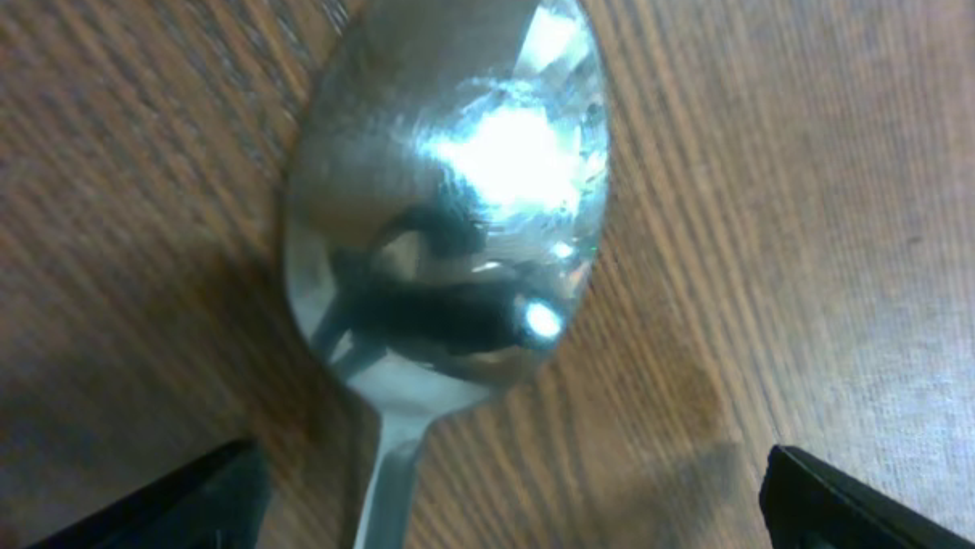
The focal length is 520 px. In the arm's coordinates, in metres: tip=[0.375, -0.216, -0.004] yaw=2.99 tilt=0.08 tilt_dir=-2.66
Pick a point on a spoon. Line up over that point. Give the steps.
Spoon: pixel (448, 171)
Spot straight below the gripper: (507, 450)
Gap right in the picture ≈ -0.009 m
Gap up in the picture ≈ 0.053 m
Picture right, in the arm's axes = (cos(yaw), sin(yaw)) = (cos(2.99), sin(2.99)) = (-0.989, 0.151)
Picture up, in the arm's axes = (-sin(yaw), cos(yaw)) = (-0.151, -0.989)
Move = gap right * picture right + gap up * picture up = -0.009 * (-0.989, 0.151) + 0.053 * (-0.151, -0.989) = (0.001, -0.054) m
Goal = tip + move = (0.375, -0.216) + (0.001, -0.054) = (0.376, -0.270) m
Distance to move = sqrt(0.001^2 + (-0.054)^2) = 0.054 m
Lined up to begin with (within 0.02 m)? 0.054 >= 0.02, so no
